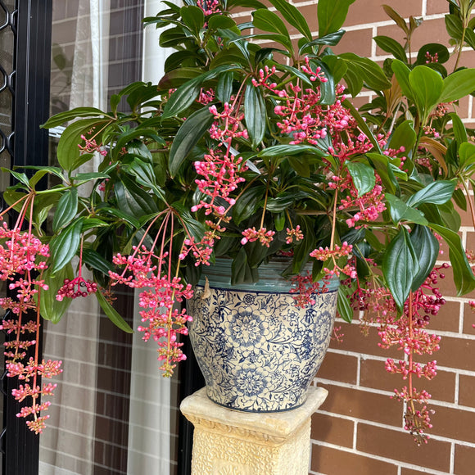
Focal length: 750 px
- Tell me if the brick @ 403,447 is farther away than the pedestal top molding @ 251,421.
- yes
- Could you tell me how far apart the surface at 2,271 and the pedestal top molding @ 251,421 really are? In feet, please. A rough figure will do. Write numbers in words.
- two feet
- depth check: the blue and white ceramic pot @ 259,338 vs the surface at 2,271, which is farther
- the blue and white ceramic pot @ 259,338
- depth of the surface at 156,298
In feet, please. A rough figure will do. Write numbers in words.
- four feet
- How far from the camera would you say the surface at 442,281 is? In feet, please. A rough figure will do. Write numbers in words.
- six feet
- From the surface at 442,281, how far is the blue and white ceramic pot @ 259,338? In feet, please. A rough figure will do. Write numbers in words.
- two feet
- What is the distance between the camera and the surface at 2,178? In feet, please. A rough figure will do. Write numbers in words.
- five feet
